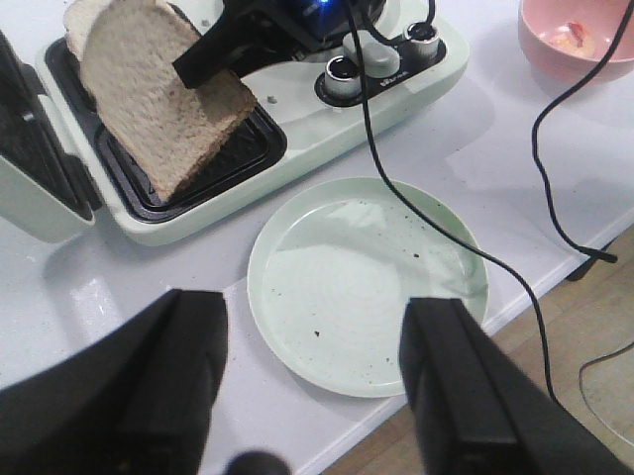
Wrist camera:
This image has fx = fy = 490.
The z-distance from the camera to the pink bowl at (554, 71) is 18.9 in.
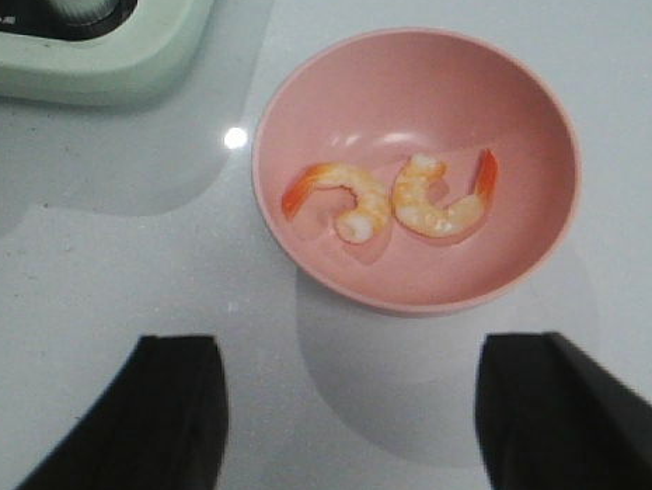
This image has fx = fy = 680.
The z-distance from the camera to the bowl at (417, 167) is 13.0 in.
